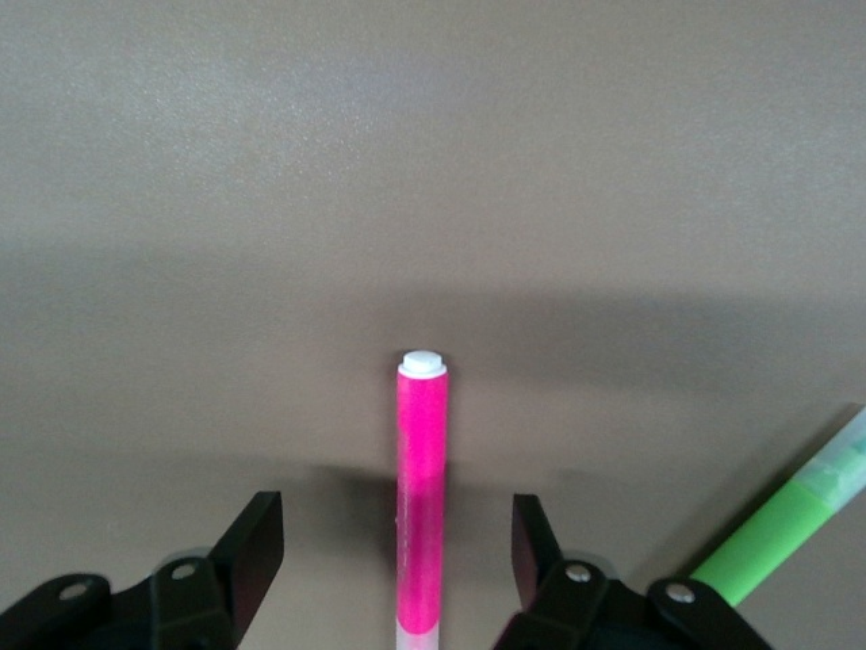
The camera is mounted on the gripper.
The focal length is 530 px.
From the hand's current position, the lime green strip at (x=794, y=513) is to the right.
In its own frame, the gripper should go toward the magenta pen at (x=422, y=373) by 0.3 in right and 1.8 in up.
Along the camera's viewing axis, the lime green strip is 6.7 in out.
